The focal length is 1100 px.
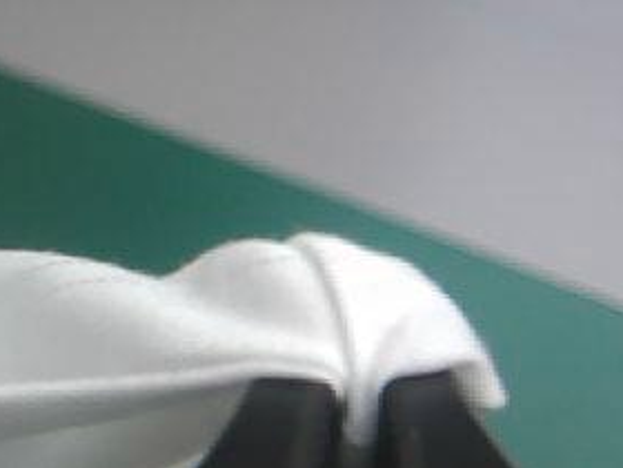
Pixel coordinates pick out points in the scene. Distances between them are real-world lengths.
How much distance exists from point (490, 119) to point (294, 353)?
209.8cm

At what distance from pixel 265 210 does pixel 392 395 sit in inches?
27.45

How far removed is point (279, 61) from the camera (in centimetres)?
220.3

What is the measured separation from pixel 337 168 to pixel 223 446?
6.305 feet

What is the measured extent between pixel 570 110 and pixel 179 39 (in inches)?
31.88

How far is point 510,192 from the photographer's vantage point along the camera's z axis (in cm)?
202.9

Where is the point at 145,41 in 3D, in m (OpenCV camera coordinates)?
(-0.332, -0.385, 2.180)

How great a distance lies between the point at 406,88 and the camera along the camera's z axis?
2.20 m

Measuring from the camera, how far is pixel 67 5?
7.295ft

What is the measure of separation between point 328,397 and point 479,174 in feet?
6.48

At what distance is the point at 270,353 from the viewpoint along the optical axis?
11.7cm

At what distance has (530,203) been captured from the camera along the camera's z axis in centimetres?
201.9

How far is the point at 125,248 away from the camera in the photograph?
758mm

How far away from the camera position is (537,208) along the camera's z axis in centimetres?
201.2

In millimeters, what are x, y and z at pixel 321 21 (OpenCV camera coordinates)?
(21, -452, 2307)

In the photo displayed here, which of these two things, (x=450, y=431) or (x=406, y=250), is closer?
(x=450, y=431)

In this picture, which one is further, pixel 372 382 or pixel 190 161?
pixel 190 161

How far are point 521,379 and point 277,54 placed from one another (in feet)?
5.11

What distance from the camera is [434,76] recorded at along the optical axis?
2.23 m

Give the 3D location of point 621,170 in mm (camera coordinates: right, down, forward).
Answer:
(601, -123, 2113)
